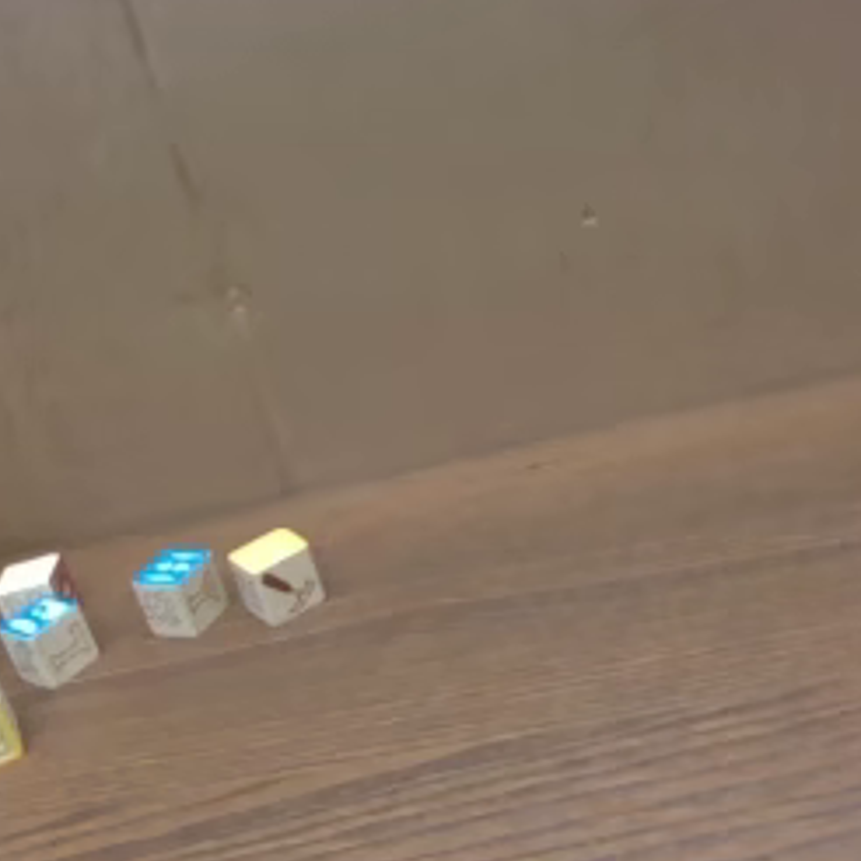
**Looking at the picture, what's the actual width of the ball cube seen at 176,582?
A: 39 mm
B: 121 mm
C: 69 mm**
A

